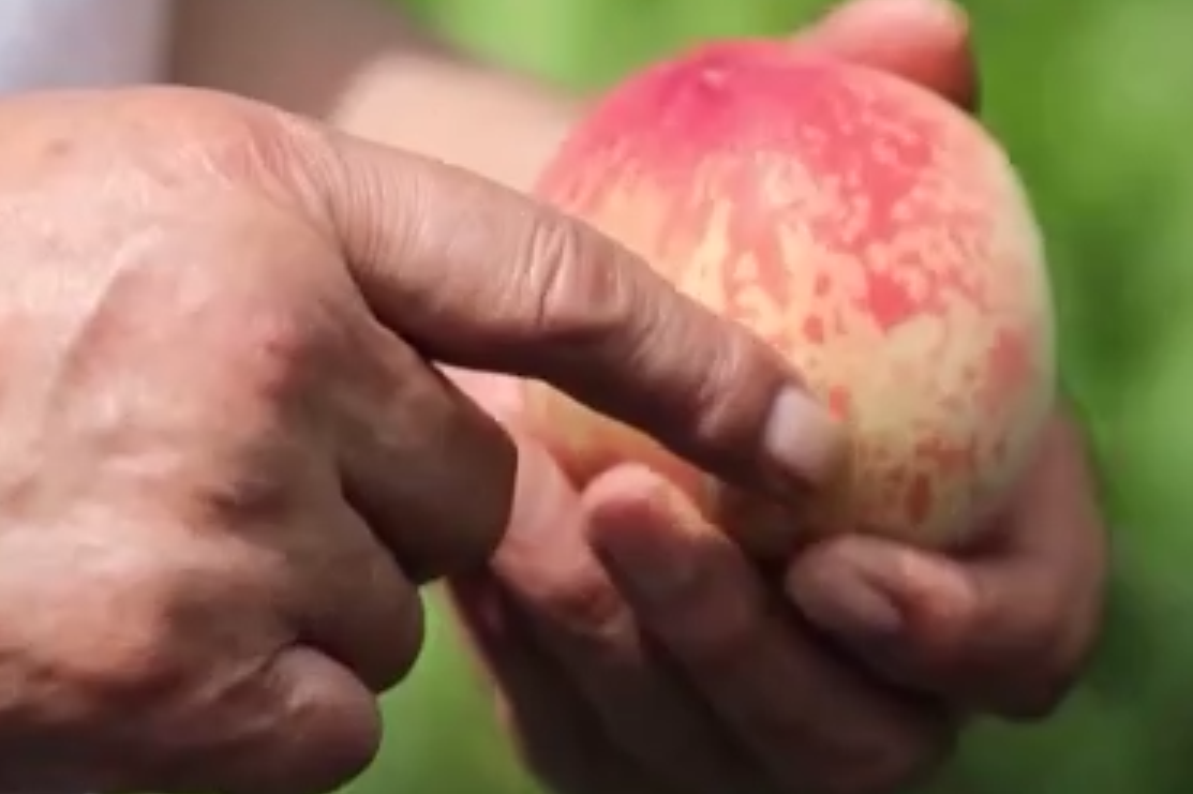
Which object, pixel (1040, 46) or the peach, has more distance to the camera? pixel (1040, 46)
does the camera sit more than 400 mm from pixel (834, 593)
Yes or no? Yes
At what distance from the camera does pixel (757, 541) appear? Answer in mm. 504
